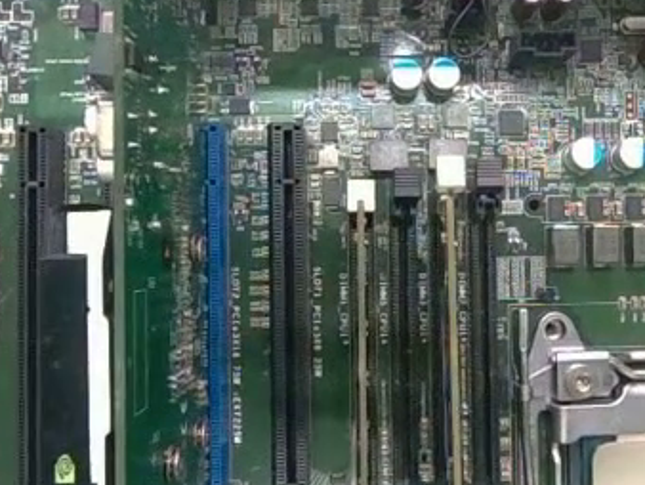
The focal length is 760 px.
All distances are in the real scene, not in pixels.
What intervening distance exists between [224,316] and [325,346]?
0.086 ft

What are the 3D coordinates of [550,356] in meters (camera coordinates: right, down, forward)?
(0.058, 0.029, 0.189)

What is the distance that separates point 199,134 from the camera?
0.595ft

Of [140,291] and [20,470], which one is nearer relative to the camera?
[140,291]

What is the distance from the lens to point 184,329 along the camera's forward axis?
0.162 metres

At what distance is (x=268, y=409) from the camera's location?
19.5cm

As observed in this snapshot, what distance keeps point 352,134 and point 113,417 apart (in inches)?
3.80

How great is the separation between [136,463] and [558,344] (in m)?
0.108

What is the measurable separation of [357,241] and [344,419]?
45mm

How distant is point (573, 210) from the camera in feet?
0.628

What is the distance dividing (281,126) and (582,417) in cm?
10.4

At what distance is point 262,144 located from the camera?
197 millimetres

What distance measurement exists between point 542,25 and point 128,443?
0.465 feet

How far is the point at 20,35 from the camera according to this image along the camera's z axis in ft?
0.659

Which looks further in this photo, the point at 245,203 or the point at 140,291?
the point at 245,203

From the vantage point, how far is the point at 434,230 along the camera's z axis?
0.188 meters

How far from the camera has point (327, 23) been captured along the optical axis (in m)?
0.197

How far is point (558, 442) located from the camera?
185mm

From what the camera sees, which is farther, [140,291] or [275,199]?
[275,199]

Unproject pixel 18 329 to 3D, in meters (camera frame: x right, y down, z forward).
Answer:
(-0.076, 0.022, 0.198)

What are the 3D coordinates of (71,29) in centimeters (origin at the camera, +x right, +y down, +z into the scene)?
(-6.4, -5.5, 20.1)
